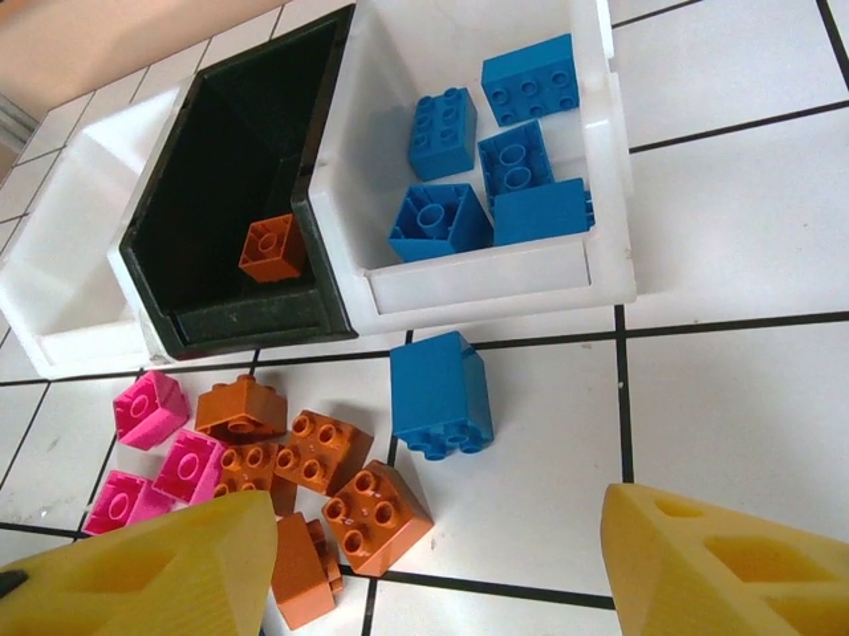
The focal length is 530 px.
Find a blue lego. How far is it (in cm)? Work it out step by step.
Position in the image: (441, 400)
Edge pixels: (429, 337), (446, 454)
Apparent size = √((446 - 429)² + (454 - 337)²) = 118 px
Real size ≈ 4.9 cm
Depth = focal length · real size / apparent size = 530 · 4.9 / 118 = 22.0 cm
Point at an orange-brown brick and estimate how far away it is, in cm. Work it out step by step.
Position in the image: (376, 517)
Edge pixels: (343, 549), (408, 487)
Apparent size = √((408 - 343)² + (549 - 487)²) = 90 px
Real size ≈ 3.5 cm
Depth = focal length · real size / apparent size = 530 · 3.5 / 90 = 20.6 cm
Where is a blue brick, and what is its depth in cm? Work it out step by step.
Position in the image: (446, 118)
Edge pixels: (411, 134), (475, 134)
Apparent size = 475 - 411 = 64 px
Real size ≈ 3.6 cm
Depth = focal length · real size / apparent size = 530 · 3.6 / 64 = 29.8 cm
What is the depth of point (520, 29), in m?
0.277
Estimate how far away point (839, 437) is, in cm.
16.9
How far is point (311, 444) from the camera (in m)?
0.233
